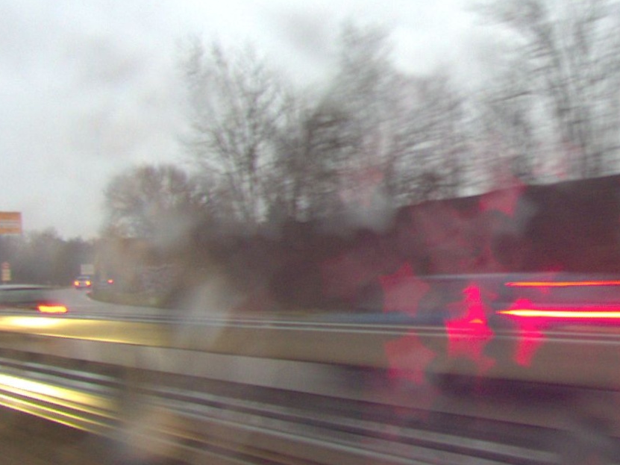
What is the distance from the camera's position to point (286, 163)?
128 feet

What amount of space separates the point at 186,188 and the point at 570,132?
5470 cm

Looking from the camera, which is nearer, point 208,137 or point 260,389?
point 260,389

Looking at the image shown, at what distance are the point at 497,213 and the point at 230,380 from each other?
21.8 meters

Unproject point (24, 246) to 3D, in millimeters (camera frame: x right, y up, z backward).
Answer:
(-24622, -1371, -72383)

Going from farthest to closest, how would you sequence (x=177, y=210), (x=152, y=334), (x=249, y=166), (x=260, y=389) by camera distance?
(x=177, y=210) > (x=249, y=166) > (x=260, y=389) > (x=152, y=334)

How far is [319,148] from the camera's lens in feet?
131

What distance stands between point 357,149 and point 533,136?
44.4 ft

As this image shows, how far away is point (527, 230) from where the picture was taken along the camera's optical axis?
2795 cm

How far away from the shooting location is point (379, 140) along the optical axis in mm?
32626

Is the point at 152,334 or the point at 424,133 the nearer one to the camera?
the point at 152,334

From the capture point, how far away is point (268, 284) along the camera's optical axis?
124ft

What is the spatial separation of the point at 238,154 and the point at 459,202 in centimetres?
1470

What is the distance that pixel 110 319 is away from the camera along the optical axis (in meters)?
6.03

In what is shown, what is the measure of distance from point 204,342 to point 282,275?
3321cm

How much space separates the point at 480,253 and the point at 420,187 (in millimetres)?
9791

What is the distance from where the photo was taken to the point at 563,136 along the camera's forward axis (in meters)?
27.2

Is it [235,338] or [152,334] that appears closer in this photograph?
[235,338]

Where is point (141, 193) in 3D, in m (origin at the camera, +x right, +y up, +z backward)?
(-16.07, 3.57, -78.55)

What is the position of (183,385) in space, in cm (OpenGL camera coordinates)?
(-179, -217, -1132)

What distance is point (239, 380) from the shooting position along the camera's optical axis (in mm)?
11422

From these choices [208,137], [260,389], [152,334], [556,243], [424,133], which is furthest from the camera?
[208,137]

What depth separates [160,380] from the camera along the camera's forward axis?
39.6 ft
